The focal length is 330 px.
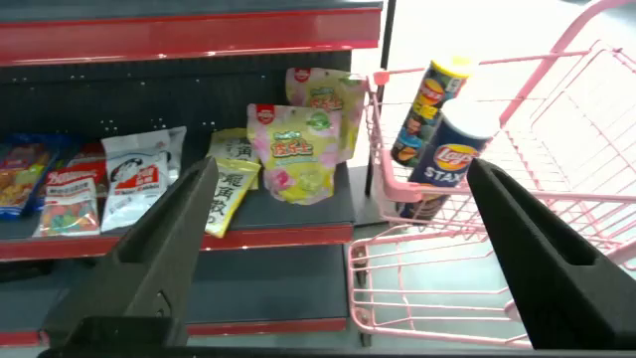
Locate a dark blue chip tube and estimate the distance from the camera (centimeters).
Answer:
(449, 163), 42.3 centimeters

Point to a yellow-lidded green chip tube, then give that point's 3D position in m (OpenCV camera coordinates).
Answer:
(428, 99), at (0.181, -0.126, 0.519)

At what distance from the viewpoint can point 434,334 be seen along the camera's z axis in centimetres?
89.4

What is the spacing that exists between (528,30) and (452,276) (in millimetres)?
2202

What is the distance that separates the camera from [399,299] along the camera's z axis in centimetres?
106.4

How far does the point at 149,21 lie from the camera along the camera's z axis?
329 millimetres

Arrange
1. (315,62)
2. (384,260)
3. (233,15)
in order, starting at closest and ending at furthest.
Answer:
1. (233,15)
2. (315,62)
3. (384,260)

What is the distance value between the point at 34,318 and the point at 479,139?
4.009 ft

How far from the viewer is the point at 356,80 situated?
677mm

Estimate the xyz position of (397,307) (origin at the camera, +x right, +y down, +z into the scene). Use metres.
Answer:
(0.261, 0.413, 1.046)

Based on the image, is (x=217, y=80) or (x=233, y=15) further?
(x=217, y=80)

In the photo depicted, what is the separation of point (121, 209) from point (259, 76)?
0.400m

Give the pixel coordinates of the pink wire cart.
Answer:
[587,149]

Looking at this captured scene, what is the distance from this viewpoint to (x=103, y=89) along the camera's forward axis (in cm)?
73.2

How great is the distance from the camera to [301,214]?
67.2cm

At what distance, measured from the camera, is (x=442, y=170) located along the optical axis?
43.5cm

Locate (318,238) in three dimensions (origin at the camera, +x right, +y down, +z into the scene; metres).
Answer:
(0.006, 0.120, 0.666)

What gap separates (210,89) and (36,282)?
844 millimetres

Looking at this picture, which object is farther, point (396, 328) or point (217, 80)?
point (396, 328)

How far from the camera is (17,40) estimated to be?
0.331m
